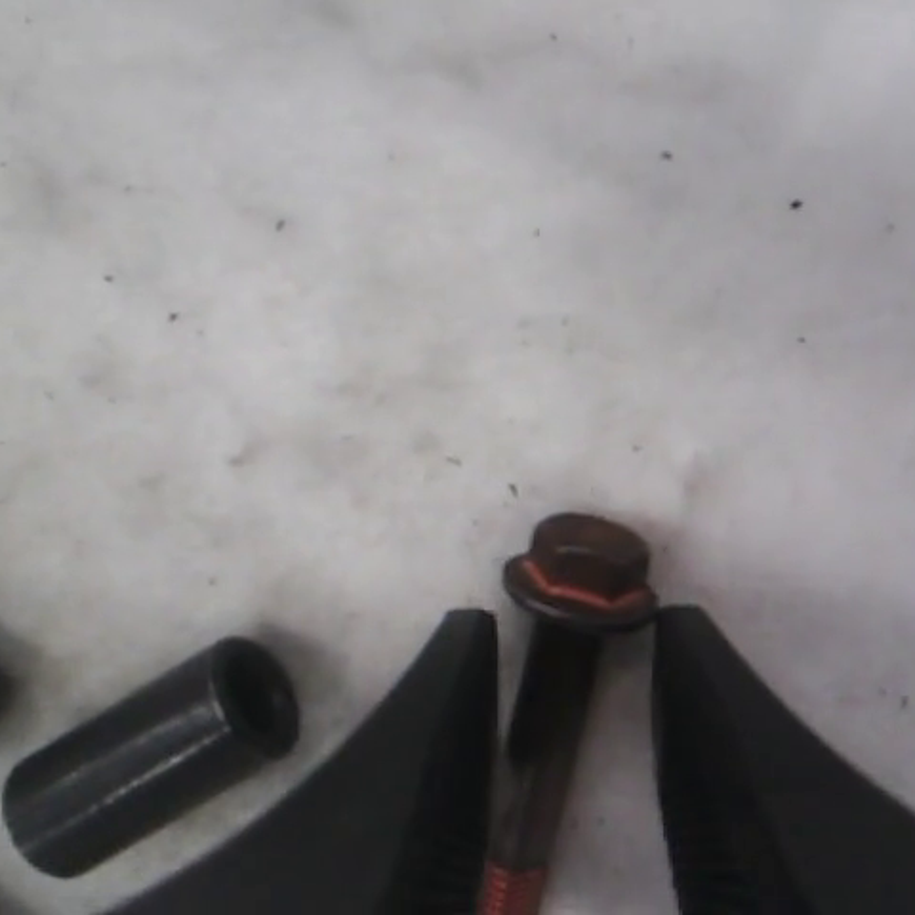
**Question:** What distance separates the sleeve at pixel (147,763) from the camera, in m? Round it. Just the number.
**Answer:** 0.12

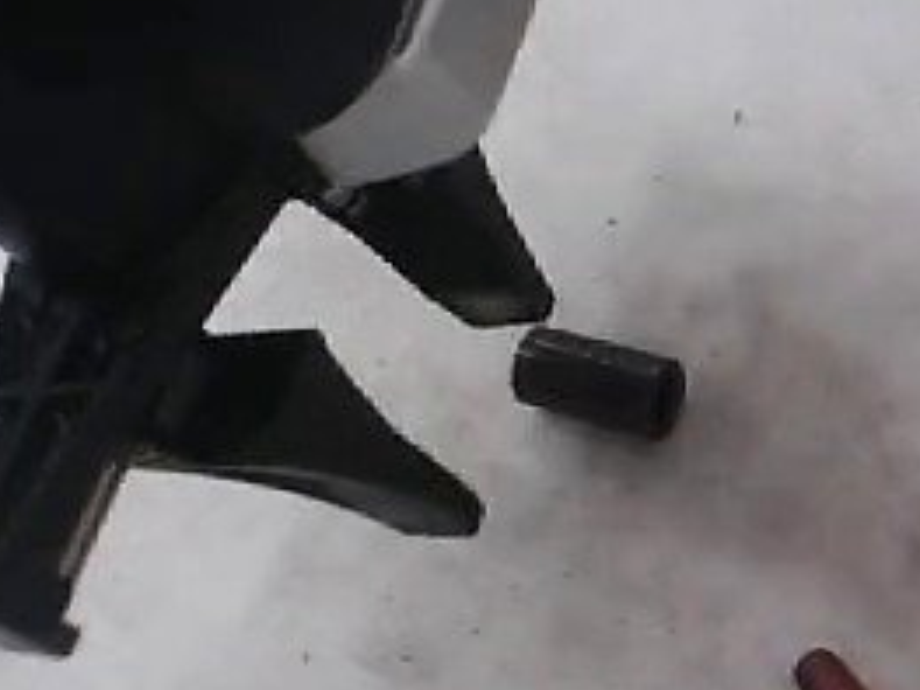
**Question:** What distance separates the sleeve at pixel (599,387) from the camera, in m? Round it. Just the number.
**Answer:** 0.36

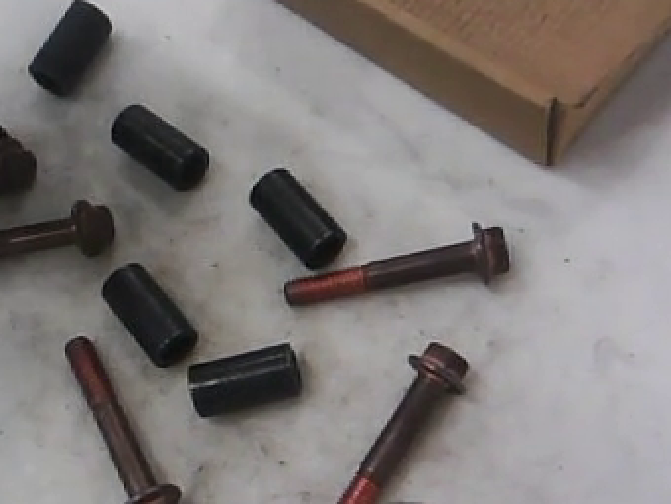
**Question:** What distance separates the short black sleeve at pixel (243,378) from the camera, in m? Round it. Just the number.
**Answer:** 0.31

